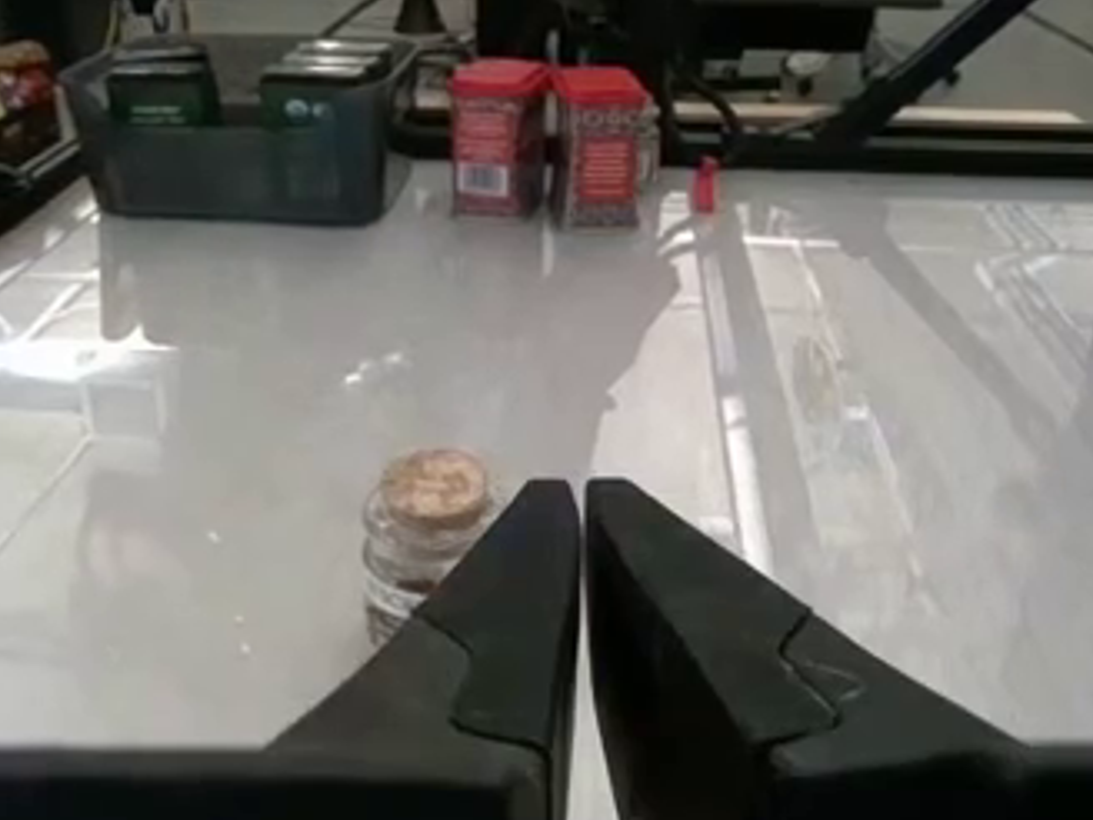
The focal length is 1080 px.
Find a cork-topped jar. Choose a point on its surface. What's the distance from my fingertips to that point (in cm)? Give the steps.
Where the fingertips would meet: at (582, 523), depth ≈ 11.0 cm
Cork-topped jar: at (431, 505), depth ≈ 28.1 cm
Ahead = object depth − fingertip depth = 28.1 − 11.0 = 17.1 cm
Right of the fingertips ≈ -2.3 cm
Down from the fingertips ≈ 2.5 cm
Distance = √(ahead² + right² + down²) = √(17.1² + (-2.3)² + 2.5²) = 17.4 cm
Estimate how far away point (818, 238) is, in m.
0.614
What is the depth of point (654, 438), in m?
0.427
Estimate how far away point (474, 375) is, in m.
0.472
